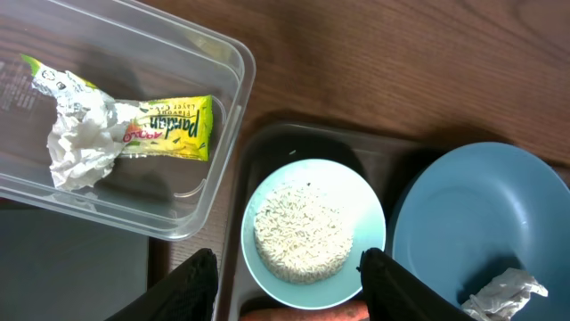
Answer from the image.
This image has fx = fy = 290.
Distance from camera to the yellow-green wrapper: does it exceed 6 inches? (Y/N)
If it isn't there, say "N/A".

Y

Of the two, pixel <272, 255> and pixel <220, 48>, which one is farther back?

pixel <272, 255>

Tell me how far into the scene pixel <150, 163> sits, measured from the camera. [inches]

around 10.4 inches

